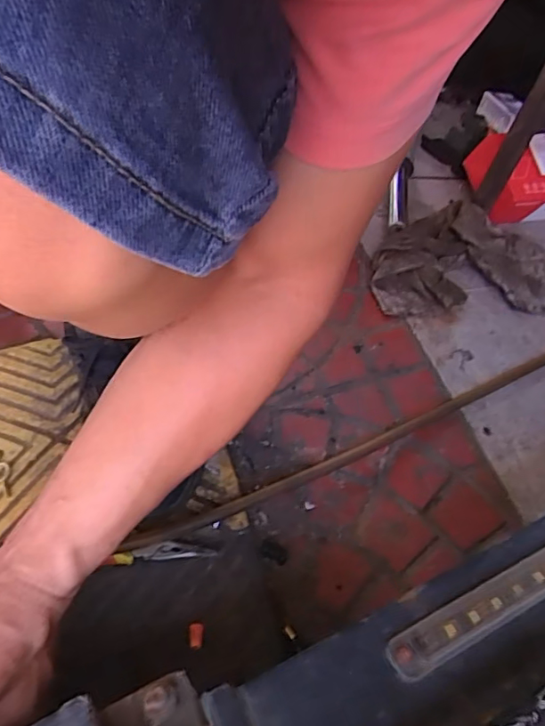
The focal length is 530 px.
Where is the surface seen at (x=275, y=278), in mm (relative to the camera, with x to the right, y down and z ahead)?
(2, -49, 306)

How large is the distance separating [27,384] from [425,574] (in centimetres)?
41.5

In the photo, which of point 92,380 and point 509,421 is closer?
point 92,380

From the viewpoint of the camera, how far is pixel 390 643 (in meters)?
0.272

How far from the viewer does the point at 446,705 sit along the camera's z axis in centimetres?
24.9

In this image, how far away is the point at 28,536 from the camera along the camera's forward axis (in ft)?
1.051

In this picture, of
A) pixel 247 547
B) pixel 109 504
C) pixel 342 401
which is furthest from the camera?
pixel 342 401

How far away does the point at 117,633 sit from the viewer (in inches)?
15.89

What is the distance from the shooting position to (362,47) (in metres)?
0.203

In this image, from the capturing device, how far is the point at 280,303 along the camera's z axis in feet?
1.037

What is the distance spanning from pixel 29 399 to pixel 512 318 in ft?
1.874

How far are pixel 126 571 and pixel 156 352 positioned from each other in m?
0.208

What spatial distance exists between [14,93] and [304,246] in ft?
0.645

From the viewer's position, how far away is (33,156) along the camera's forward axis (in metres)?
0.109

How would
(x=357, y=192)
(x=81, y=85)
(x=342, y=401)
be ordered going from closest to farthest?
1. (x=81, y=85)
2. (x=357, y=192)
3. (x=342, y=401)

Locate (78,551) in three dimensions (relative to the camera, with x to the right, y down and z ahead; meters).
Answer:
(-0.115, 0.112, 0.314)

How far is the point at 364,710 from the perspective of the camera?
253 millimetres

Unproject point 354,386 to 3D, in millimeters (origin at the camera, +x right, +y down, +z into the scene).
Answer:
(90, 26, 578)

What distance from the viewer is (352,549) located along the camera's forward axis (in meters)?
0.480

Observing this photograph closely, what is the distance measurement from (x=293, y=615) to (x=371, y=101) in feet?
1.280

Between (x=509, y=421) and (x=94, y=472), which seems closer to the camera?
(x=94, y=472)

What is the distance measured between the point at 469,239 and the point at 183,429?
1.777 feet

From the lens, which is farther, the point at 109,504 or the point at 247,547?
the point at 247,547
